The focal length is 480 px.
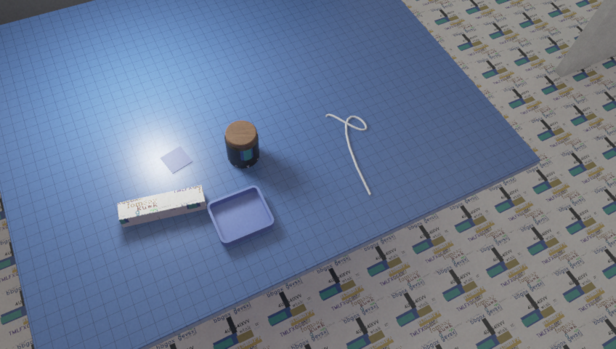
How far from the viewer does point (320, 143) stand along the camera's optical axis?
50.07 inches

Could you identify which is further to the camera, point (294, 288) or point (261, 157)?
point (294, 288)

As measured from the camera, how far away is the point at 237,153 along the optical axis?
1153 mm

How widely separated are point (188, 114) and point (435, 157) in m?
0.668

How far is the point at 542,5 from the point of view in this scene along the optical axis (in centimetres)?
254.0

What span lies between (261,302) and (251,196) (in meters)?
0.611

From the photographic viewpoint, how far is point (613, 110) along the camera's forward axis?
218.8 cm

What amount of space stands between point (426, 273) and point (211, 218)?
0.934m

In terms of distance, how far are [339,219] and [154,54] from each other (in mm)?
738

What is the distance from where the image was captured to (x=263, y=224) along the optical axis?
1139 mm

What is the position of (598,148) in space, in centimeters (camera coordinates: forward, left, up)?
(207.0, -124.5, 11.1)

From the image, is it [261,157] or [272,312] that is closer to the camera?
[261,157]

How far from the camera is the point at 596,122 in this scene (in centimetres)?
214.6

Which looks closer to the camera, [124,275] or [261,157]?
[124,275]

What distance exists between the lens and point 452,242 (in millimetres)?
1806

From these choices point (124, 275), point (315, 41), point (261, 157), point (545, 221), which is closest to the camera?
point (124, 275)

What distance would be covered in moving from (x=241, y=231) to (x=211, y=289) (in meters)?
0.150

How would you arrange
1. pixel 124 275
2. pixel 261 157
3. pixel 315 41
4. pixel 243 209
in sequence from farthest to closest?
pixel 315 41 → pixel 261 157 → pixel 243 209 → pixel 124 275

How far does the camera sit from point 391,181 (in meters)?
1.223

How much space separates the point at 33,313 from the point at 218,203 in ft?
1.464

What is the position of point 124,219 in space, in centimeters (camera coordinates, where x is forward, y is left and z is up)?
(109.0, 41.4, -10.1)

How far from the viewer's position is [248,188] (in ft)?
3.816

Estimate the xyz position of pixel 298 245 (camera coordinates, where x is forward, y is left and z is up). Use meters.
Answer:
(1.120, 0.023, -0.164)
